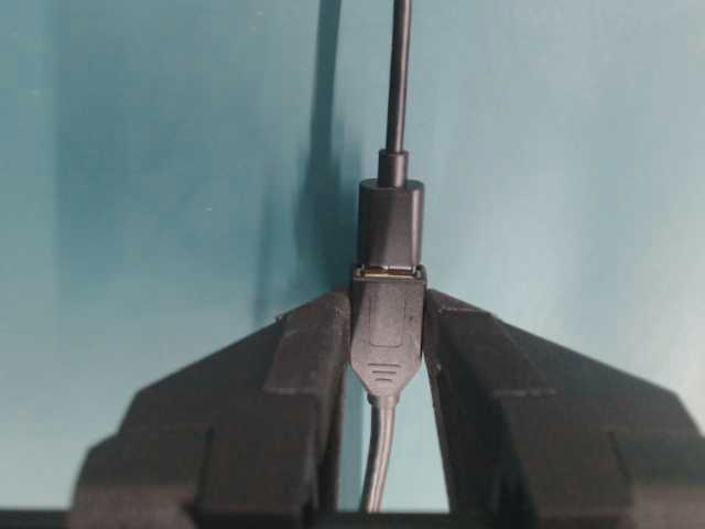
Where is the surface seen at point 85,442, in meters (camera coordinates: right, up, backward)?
(-0.062, -0.045, -0.172)

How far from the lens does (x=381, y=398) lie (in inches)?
6.41

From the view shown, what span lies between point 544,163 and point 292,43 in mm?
70

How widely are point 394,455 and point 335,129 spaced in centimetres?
9.1

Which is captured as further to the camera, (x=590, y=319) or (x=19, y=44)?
(x=590, y=319)

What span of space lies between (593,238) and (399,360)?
0.217ft

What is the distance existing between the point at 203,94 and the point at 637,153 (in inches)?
4.35

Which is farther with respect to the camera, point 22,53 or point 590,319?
point 590,319

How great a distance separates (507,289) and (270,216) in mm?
67

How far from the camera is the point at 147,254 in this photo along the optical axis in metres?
0.159

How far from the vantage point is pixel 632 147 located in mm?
179

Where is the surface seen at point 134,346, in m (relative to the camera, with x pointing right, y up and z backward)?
(-0.048, -0.020, -0.166)

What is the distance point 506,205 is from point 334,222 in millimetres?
45

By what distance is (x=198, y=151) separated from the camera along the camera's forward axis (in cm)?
15.5

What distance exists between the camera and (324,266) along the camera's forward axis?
169 mm

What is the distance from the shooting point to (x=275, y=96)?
154 mm

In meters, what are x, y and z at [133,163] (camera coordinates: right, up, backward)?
(-0.045, 0.021, -0.152)

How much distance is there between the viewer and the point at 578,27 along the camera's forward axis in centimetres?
16.5

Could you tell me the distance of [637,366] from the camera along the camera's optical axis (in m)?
0.205

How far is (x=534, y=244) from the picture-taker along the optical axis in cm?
18.2
